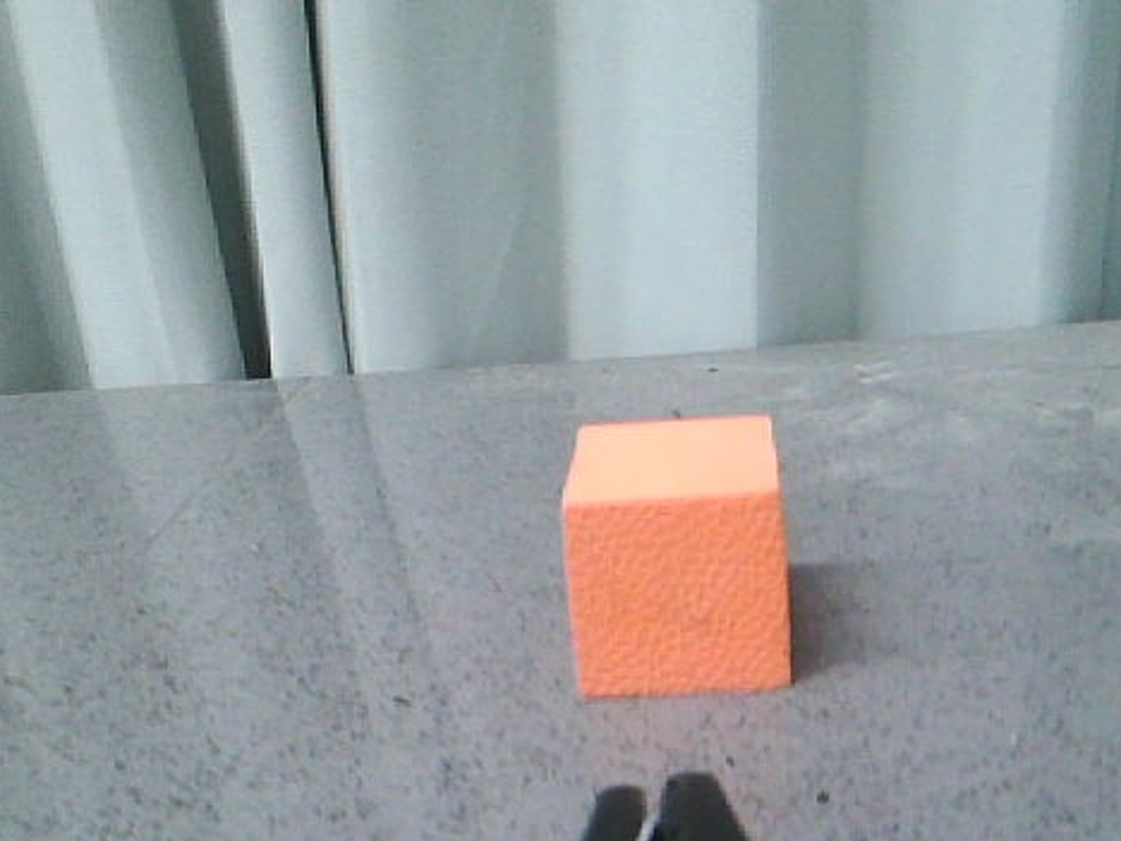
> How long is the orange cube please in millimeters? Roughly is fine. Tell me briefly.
Probably 83 millimetres.
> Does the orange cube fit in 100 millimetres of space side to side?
yes
